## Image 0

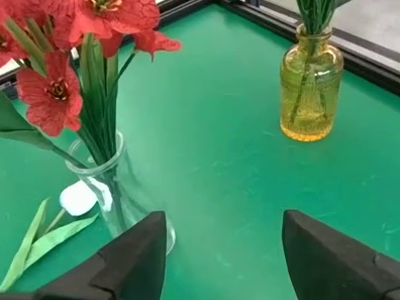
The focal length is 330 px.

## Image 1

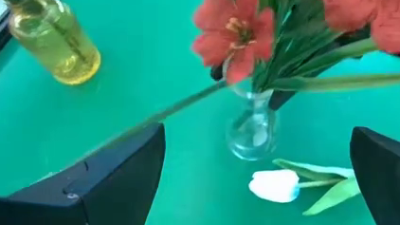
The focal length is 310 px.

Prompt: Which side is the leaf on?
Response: right

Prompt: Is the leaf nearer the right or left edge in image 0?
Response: left

